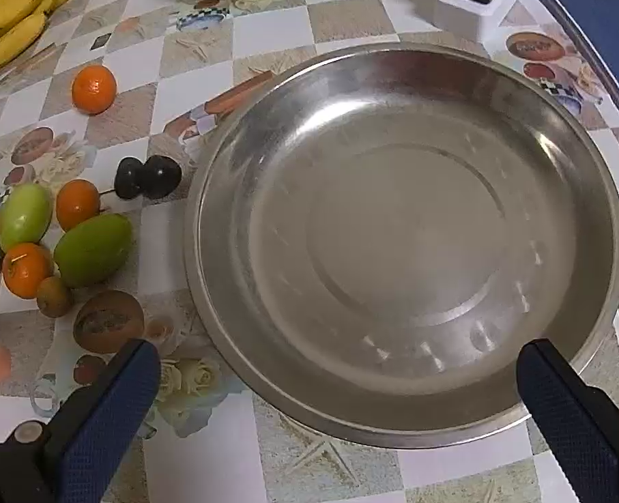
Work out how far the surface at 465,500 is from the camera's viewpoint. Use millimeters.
169 millimeters
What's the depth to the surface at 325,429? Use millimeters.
165 millimeters
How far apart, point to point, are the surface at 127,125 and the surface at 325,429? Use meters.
0.264 meters
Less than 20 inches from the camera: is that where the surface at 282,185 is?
Yep
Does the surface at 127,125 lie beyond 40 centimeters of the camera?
Nope
